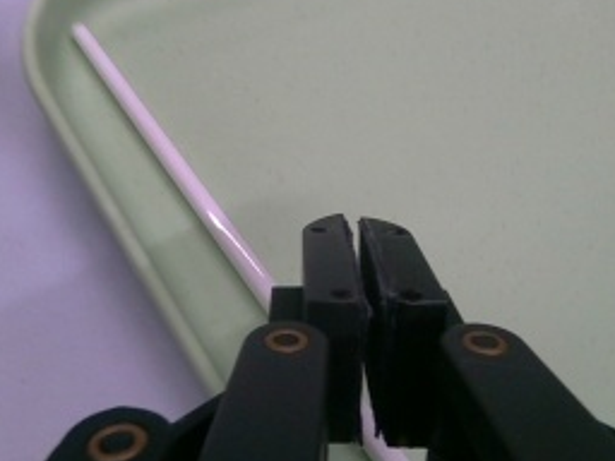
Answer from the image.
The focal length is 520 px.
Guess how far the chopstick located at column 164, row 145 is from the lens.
5.1 inches.
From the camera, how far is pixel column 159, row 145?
5.1 inches.
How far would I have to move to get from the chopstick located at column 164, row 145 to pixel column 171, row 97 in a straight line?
0.7 inches.
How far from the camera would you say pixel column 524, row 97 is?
7.0 inches.
